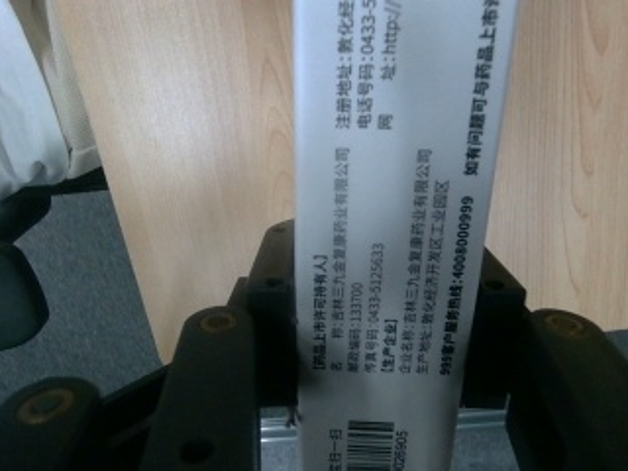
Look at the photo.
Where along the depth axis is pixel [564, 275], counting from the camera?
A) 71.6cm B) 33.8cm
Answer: B
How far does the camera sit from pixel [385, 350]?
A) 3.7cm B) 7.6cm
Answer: B
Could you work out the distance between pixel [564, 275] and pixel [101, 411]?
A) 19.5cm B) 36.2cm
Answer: B
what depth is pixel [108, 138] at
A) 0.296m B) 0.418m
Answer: A
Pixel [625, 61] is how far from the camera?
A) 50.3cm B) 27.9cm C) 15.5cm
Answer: B
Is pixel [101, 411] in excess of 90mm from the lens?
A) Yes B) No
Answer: B
